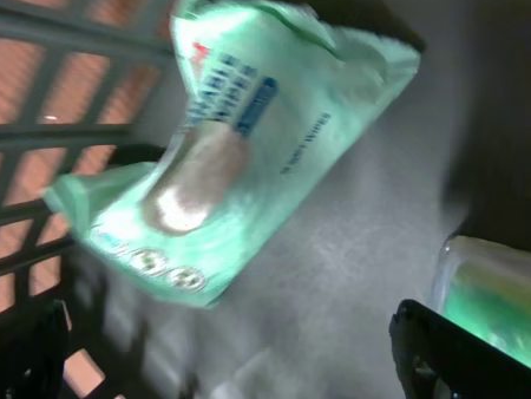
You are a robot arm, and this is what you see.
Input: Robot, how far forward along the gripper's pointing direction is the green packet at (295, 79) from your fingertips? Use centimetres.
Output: 3.8 cm
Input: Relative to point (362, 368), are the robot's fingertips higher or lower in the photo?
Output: higher
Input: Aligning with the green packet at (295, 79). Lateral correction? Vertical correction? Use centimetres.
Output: right: 2.0 cm and up: 5.2 cm
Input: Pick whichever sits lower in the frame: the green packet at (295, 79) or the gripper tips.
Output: the gripper tips
